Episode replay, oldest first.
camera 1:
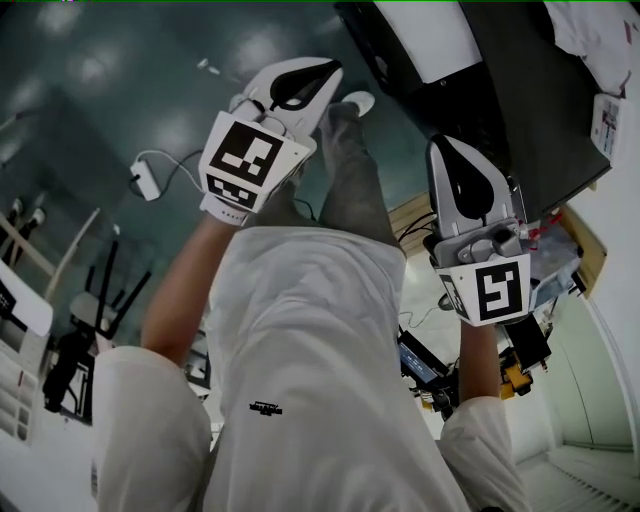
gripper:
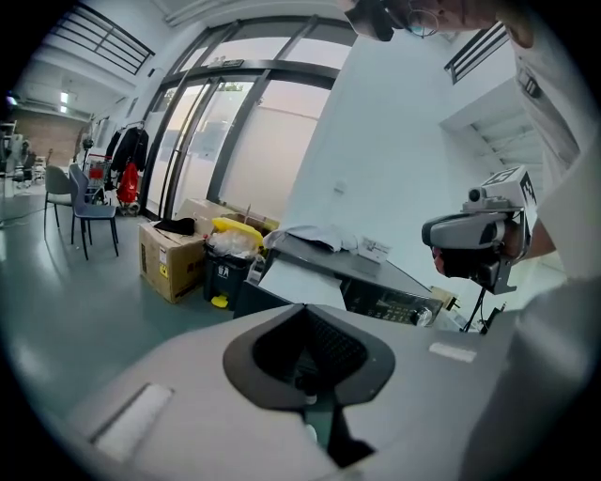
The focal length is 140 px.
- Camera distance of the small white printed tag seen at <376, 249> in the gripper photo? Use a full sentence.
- The estimated depth of the small white printed tag seen at <376, 249> in the gripper photo from the camera is 56.9 cm.
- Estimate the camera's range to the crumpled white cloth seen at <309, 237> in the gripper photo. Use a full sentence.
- From where the picture was taken, the crumpled white cloth seen at <309, 237> in the gripper photo is about 49.4 cm away.
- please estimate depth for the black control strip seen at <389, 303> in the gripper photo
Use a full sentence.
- The black control strip seen at <389, 303> in the gripper photo appears at a camera distance of 31.2 cm.
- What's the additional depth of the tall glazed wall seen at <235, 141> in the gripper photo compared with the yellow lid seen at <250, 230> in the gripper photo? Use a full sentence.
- Behind the yellow lid seen at <250, 230> in the gripper photo, at a greater camera distance, sits the tall glazed wall seen at <235, 141> in the gripper photo, by 45.8 cm.
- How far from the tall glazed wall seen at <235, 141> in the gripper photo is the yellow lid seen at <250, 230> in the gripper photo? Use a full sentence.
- The Euclidean distance from the yellow lid seen at <250, 230> in the gripper photo to the tall glazed wall seen at <235, 141> in the gripper photo measures 123.5 cm.
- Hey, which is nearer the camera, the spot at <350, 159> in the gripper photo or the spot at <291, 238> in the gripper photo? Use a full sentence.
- Of the spot at <350, 159> in the gripper photo and the spot at <291, 238> in the gripper photo, the shallower in depth is the spot at <291, 238> in the gripper photo.
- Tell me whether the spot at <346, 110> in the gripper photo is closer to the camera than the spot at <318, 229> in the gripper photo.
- No
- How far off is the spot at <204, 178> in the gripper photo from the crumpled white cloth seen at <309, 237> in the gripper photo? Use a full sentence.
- The crumpled white cloth seen at <309, 237> in the gripper photo and the spot at <204, 178> in the gripper photo are 174.1 cm apart.
